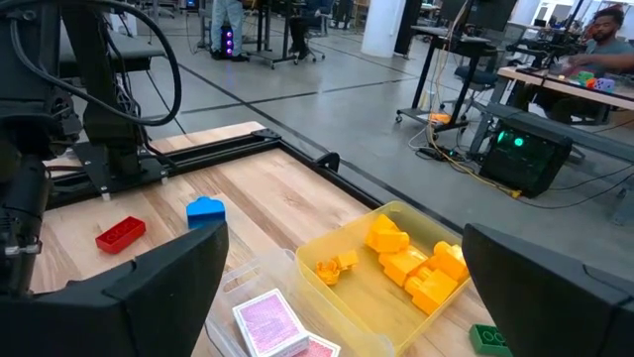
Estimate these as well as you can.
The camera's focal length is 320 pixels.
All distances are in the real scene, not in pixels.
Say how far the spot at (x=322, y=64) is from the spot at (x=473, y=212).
3.94 m.
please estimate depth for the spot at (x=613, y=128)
2.61 m.
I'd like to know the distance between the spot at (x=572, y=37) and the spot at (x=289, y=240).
3.50 m.
